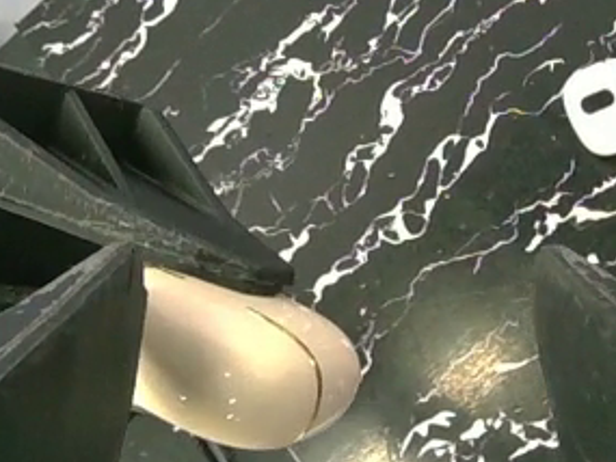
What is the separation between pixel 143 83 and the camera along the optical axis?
2.070ft

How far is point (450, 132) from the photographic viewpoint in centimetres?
51.3

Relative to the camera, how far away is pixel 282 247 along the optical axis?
536 mm

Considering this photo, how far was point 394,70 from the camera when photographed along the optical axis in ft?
1.785

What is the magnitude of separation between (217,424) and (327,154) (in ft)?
1.330

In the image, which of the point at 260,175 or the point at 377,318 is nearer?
the point at 377,318

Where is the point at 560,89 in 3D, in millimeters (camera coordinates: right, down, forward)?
(150, -84, 493)

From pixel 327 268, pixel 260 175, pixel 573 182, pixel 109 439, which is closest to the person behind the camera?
pixel 109 439

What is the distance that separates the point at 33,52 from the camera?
0.693 m

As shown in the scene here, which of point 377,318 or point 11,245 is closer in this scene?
point 11,245

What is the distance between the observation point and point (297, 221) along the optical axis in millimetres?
538

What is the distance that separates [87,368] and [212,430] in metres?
0.036

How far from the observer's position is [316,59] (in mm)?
573

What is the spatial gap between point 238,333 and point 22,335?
0.169 feet

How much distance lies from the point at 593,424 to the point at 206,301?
73 mm

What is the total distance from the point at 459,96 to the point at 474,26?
0.050 metres

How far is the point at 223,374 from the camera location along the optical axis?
0.147 meters

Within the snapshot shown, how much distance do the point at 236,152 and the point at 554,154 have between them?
0.212 m

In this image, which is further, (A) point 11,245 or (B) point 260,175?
(B) point 260,175

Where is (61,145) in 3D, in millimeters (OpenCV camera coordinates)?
(-60, -21, 209)

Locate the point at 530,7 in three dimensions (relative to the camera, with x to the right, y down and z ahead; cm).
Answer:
(14.0, -14.1, 51.8)

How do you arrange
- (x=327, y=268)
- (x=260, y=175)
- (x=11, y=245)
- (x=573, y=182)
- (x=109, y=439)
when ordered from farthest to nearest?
(x=260, y=175)
(x=327, y=268)
(x=573, y=182)
(x=11, y=245)
(x=109, y=439)

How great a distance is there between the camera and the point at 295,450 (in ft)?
1.606
